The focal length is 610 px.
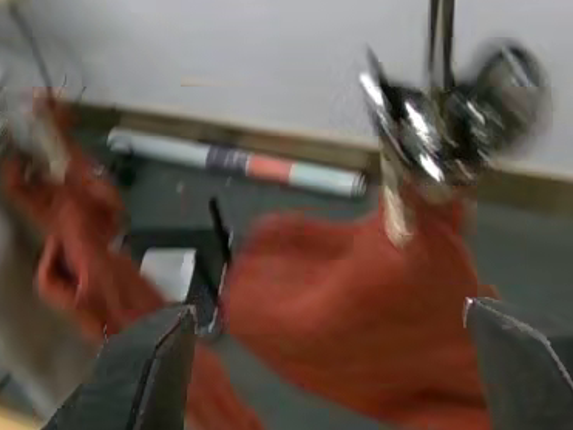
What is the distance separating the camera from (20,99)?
184 mm

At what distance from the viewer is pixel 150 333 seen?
0.275ft

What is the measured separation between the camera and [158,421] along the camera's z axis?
7.3cm

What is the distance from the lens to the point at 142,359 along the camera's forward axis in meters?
0.08

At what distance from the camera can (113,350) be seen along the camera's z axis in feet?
0.26

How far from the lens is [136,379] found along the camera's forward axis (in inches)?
2.84
